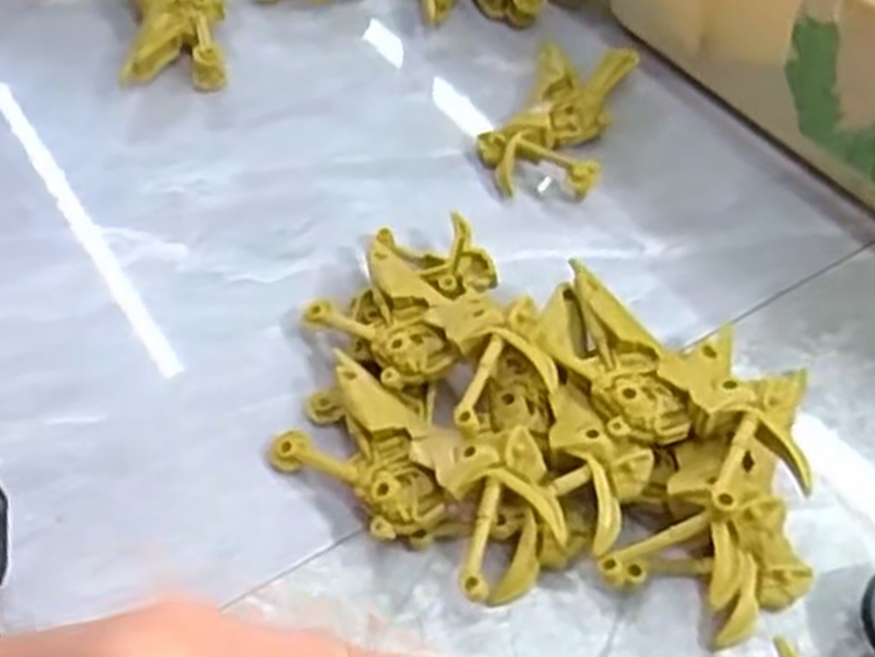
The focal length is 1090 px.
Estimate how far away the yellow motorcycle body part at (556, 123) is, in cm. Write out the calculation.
Edges: (634, 51), (503, 195)
Actual size ≈ 8.5 cm
Size in pixels = sqrt((634 - 503)^2 + (195 - 51)^2) = 195 px
Depth = focal length * actual size / size in pixels = 1090 * 8.5 / 195 = 47.5 cm
